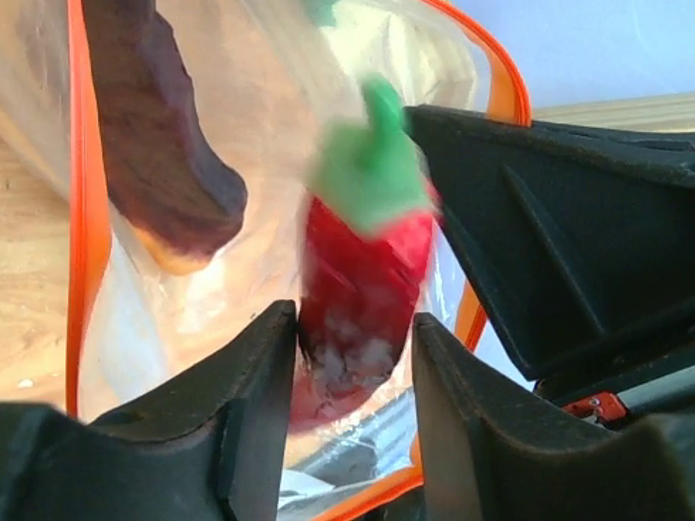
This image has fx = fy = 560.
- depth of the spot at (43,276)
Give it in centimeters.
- 29.6 cm
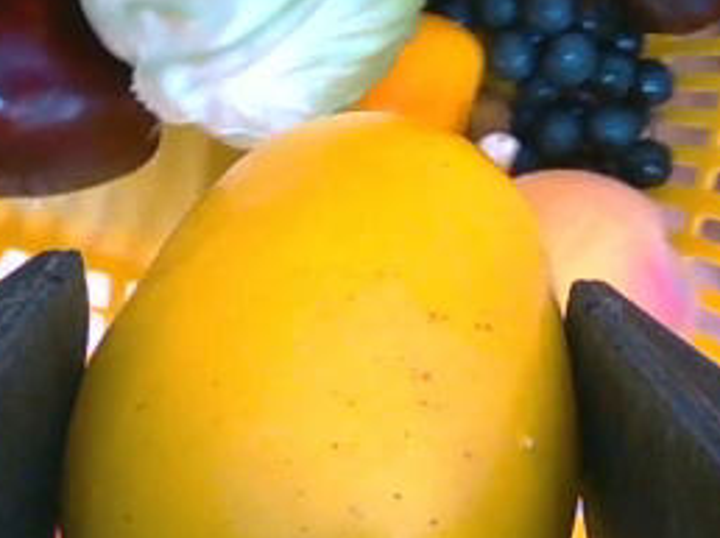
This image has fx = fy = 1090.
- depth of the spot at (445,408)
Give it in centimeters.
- 11.0 cm
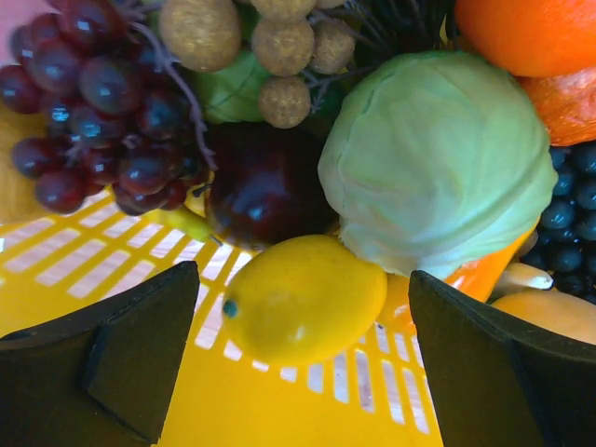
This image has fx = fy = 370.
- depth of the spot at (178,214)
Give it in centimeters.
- 22.2 cm
